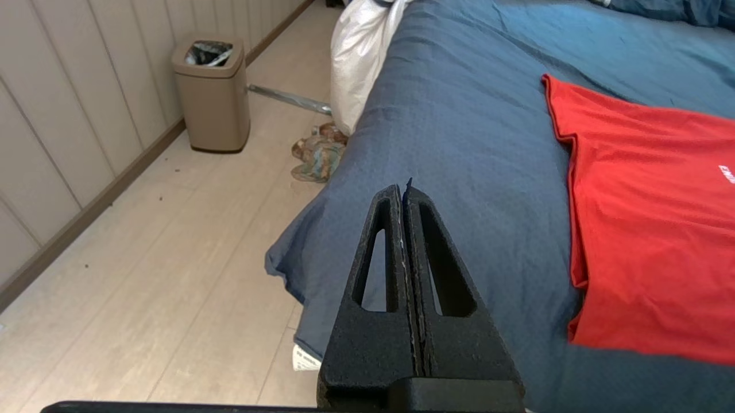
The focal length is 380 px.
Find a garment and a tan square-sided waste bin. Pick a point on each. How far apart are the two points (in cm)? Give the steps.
Garment: at (649, 213), depth ≈ 37.1 cm
Tan square-sided waste bin: at (211, 95), depth ≈ 98.6 cm
Offset across the image ≈ 76.1 cm
Depth offset = 98.6 - 37.1 = 61.5 cm
Total distance = sqrt(offset across the image^2 + depth offset^2) = sqrt(76.1^2 + 61.5^2) = 97.8 cm
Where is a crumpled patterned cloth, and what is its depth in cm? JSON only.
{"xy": [318, 155], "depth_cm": 112.1}
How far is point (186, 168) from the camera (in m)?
1.035
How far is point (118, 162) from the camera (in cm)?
93.2
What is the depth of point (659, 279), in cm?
33.3
